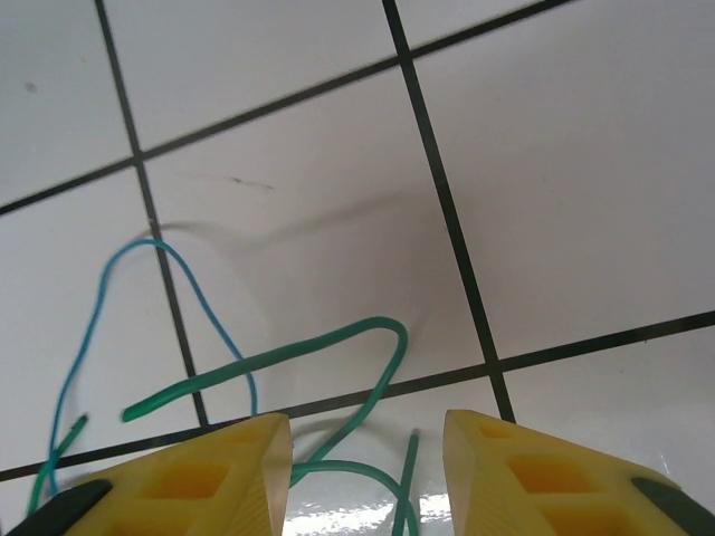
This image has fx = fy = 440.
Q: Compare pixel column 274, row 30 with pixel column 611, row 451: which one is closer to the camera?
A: Pixel column 611, row 451
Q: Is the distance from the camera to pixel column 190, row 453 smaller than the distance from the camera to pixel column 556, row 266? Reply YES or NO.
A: YES
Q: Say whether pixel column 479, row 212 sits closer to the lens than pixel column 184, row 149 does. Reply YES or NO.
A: YES
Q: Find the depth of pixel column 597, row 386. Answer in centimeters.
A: ~12.7 centimeters
